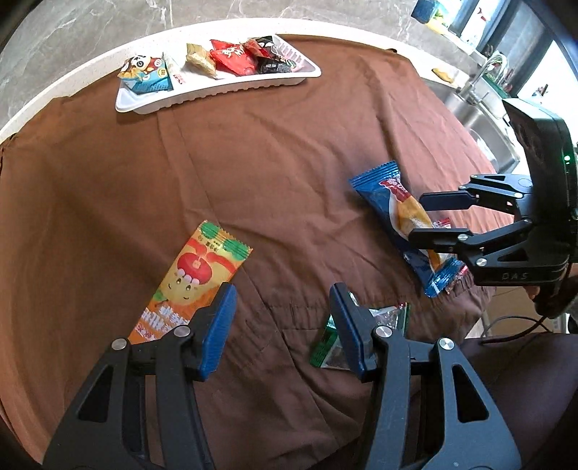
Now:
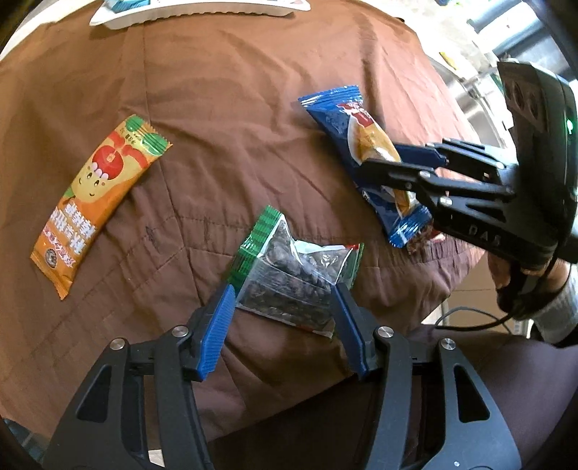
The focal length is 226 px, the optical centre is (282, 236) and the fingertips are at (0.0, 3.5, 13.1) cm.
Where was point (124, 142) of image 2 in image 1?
[206, 249]
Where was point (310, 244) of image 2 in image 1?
[371, 309]
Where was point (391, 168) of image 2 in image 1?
[435, 235]
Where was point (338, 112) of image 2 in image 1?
[380, 190]
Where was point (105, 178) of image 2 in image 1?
[196, 283]
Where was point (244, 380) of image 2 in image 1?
[333, 418]
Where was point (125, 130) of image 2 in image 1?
[204, 237]
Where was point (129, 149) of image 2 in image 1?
[214, 256]
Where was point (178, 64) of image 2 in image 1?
[224, 159]
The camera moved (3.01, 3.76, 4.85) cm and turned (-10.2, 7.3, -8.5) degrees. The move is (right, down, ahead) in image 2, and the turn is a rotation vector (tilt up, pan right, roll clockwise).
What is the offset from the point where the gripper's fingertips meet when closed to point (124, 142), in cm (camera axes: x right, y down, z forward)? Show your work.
In image 1: (206, 249)
Lens distortion: too large to triangulate
Depth by eye ≈ 12.2 cm
Right of the camera ≈ -11.4 cm
Down from the camera ≈ -6.7 cm
From the fingertips = (right, down, depth) - fingertips = (-11.4, -6.7, 12.2) - (0.0, 3.5, 13.1) = (-11.4, -10.2, -0.9) cm
Would the fingertips close on that exact spot? no
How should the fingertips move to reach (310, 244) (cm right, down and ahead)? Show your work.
In image 1: (371, 309)
Lens distortion: too large to triangulate
Depth by eye ≈ 16.2 cm
Right of the camera = (x - centre x) · depth / focal length = (310 - 282) · 16.2 / 226 = 2.0 cm
Down from the camera = (y - centre y) · depth / focal length = (244 - 236) · 16.2 / 226 = 0.6 cm
From the fingertips = (right, down, depth) - fingertips = (2.0, 0.6, 16.2) - (0.0, 3.5, 13.1) = (2.0, -2.9, 3.1) cm
Would the fingertips close on that exact spot? no
